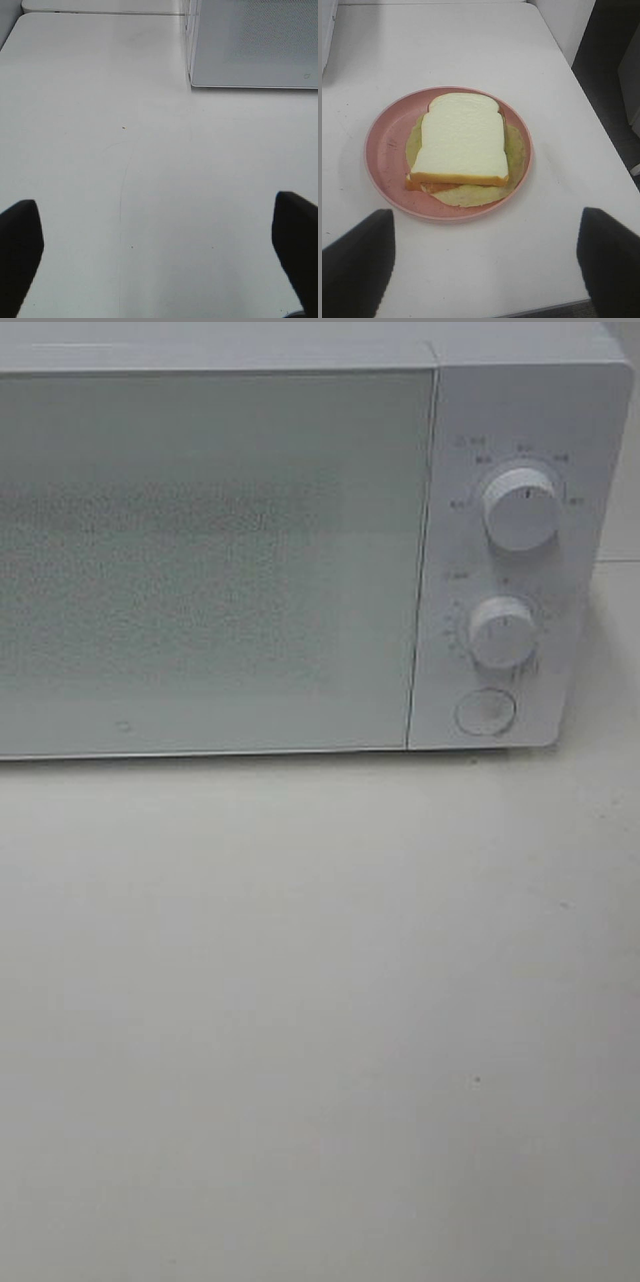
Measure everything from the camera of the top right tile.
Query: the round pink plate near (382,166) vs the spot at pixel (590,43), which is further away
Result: The spot at pixel (590,43)
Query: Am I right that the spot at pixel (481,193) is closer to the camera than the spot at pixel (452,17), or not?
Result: Yes
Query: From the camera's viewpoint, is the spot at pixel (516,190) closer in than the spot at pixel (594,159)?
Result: Yes
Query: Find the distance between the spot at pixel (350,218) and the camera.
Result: Around 0.376 metres
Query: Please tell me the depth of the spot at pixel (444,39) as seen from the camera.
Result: Around 0.598 metres
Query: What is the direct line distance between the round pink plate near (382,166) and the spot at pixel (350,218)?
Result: Around 0.071 metres
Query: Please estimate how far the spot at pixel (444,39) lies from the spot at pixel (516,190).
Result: Around 0.353 metres
